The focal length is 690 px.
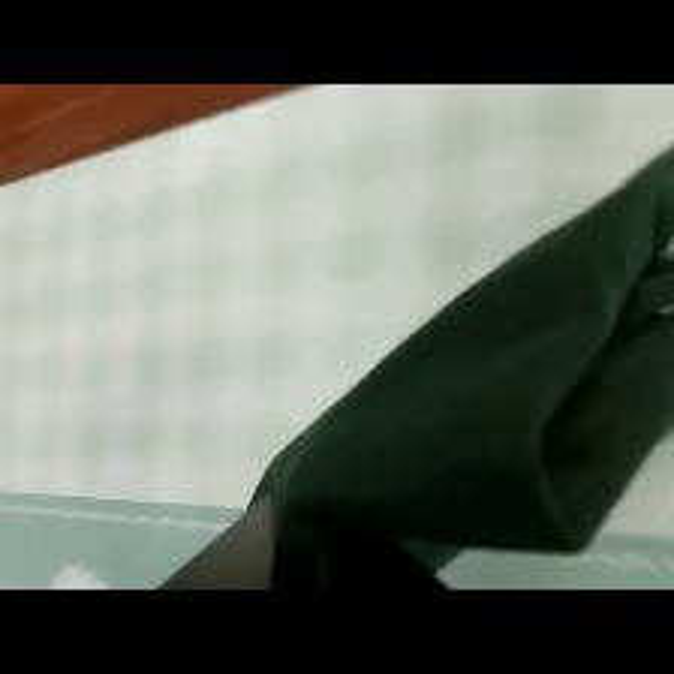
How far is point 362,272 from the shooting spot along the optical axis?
0.570 m

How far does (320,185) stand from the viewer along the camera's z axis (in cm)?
59.8

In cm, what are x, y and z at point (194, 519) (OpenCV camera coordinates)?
(-9.5, 13.9, 66.4)

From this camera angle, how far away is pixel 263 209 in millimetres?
631

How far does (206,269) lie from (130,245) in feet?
0.362

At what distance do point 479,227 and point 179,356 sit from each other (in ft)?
1.037

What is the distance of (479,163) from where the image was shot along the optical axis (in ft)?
1.700

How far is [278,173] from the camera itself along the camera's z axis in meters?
0.625

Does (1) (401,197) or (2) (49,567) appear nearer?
(1) (401,197)

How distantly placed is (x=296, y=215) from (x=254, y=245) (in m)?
0.051

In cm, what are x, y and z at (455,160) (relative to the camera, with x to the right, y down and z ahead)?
(12.5, -16.4, 52.9)

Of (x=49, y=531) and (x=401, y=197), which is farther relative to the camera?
(x=49, y=531)

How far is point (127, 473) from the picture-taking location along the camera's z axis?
71.9 centimetres

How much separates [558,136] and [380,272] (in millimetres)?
161

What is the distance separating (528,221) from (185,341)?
0.339 metres

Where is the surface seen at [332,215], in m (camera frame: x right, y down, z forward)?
(0.034, -0.136, 0.589)

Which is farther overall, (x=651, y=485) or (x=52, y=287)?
(x=52, y=287)

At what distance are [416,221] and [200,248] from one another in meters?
0.227

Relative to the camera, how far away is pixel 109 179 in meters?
0.753

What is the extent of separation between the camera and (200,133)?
0.682m

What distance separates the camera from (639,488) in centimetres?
44.7
